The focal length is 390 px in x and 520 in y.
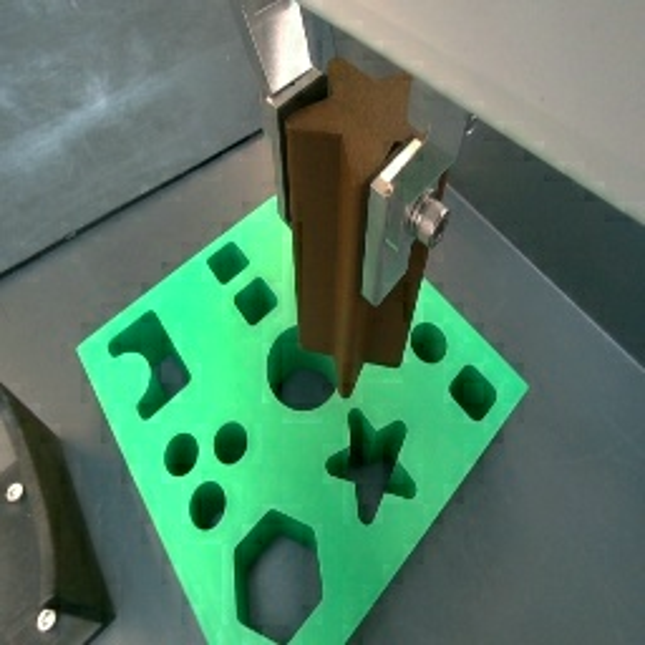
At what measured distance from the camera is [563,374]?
0.331m

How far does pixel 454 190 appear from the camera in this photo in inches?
16.89

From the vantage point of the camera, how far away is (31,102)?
14.81 inches

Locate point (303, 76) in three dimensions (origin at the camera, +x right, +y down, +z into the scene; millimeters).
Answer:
(-4, -62, 132)

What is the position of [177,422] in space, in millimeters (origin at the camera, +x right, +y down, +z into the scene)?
(-91, 50, 260)

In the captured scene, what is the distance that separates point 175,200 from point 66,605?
302 mm

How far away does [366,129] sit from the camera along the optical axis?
125mm

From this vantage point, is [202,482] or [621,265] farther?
[621,265]

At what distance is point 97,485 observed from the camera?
0.292 m

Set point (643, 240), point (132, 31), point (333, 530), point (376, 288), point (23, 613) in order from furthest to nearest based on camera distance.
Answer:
point (132, 31) > point (643, 240) > point (23, 613) > point (333, 530) > point (376, 288)

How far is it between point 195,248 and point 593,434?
37.2cm

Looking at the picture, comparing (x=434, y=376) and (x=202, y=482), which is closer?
(x=202, y=482)

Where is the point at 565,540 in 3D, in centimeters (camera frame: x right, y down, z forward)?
(17.7, 11.6, 27.4)

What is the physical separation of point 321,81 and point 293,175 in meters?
0.026

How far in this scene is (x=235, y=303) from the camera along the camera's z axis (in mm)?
307

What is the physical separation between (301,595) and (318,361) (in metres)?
0.127

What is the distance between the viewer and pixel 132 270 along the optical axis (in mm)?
380

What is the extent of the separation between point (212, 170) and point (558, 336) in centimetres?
37.2

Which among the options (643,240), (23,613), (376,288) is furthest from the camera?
(643,240)

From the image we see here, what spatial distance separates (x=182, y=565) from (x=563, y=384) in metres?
0.309

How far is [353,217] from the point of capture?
12.0 cm

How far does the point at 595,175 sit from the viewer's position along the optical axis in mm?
66
